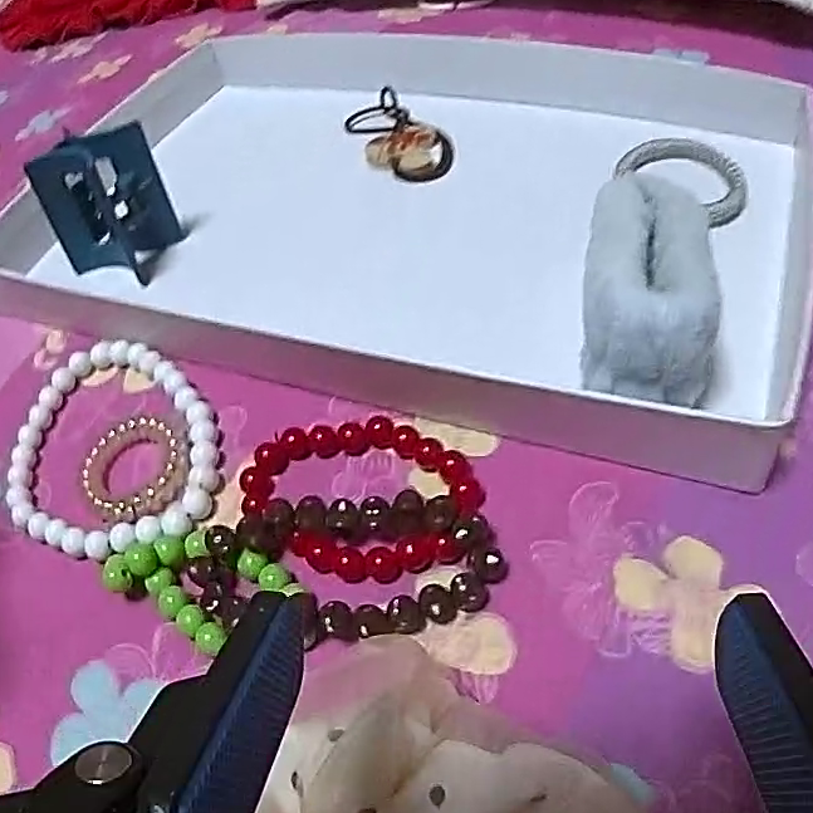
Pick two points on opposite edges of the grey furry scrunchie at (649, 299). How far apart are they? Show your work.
Physical span ~ 4.0 cm
Edge pixels: (584, 257), (719, 278)
Span in pixels = sqrt((719 - 584)**2 + (278 - 257)**2) = 137 px
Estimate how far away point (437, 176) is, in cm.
33.3
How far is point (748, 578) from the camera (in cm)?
20.5
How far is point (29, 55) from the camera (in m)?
0.542
